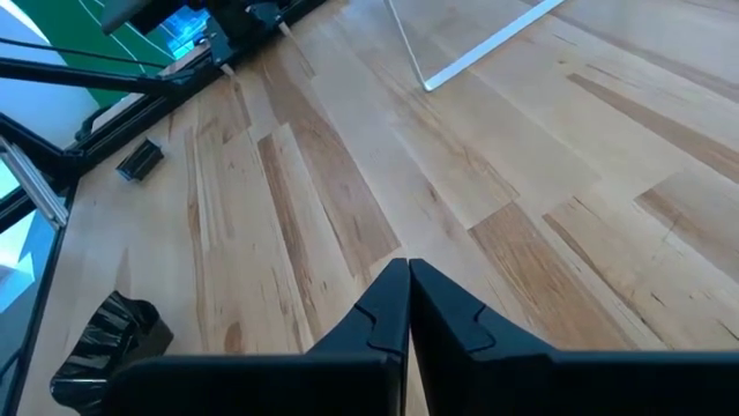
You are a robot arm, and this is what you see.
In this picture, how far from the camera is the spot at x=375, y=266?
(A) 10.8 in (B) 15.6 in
A
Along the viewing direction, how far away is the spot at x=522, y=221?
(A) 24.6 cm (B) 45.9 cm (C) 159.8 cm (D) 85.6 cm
A
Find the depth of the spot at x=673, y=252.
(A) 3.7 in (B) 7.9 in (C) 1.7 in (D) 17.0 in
B
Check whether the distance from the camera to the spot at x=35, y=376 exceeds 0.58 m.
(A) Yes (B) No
B
